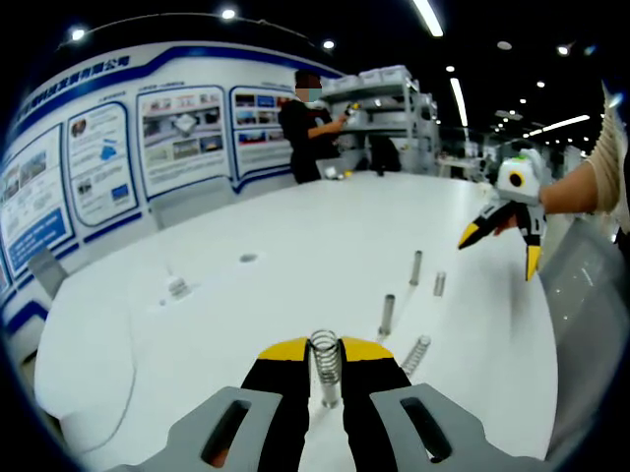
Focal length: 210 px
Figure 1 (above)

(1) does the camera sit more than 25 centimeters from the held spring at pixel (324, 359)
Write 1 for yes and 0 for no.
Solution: 0
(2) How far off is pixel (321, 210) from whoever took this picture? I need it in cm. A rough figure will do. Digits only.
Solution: 72
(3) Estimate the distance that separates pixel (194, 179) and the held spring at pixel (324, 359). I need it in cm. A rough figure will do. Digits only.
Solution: 212
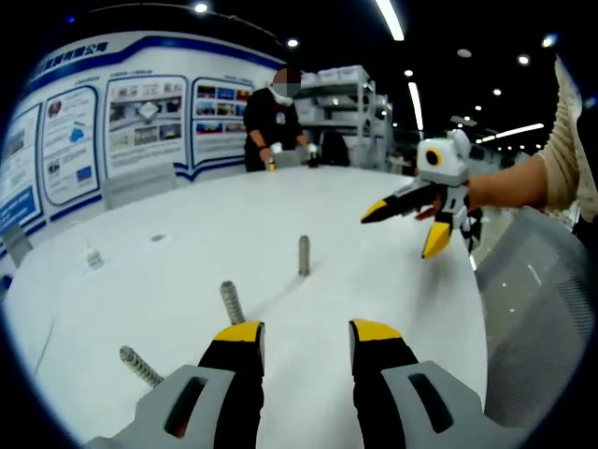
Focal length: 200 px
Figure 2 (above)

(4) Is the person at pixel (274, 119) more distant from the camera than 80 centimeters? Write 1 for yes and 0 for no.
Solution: 1
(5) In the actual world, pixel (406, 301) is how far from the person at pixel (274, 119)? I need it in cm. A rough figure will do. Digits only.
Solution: 149
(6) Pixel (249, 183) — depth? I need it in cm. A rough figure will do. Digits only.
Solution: 89
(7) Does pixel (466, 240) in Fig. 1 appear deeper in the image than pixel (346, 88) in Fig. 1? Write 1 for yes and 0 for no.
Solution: 0
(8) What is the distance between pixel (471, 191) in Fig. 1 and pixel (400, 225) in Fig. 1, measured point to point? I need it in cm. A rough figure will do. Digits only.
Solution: 83
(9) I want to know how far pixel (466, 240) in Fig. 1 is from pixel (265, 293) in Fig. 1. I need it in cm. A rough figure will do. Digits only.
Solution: 32
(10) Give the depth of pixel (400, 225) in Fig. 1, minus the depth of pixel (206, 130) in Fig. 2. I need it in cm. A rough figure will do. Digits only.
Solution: -137
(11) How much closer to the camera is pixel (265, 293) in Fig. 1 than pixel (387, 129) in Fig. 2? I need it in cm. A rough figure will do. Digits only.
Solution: 266
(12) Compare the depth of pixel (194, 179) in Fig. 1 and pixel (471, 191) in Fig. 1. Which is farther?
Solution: pixel (194, 179) in Fig. 1
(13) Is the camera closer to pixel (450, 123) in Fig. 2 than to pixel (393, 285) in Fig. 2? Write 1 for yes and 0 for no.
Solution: 0
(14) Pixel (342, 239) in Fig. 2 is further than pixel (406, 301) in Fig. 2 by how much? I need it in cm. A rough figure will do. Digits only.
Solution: 16
